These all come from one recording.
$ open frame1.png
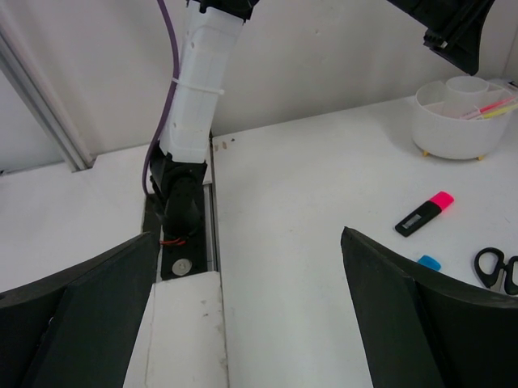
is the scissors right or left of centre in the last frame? right
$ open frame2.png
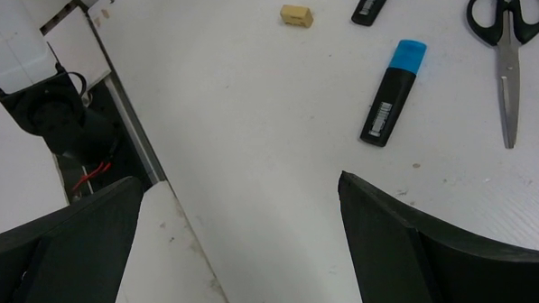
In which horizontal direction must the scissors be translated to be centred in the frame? left
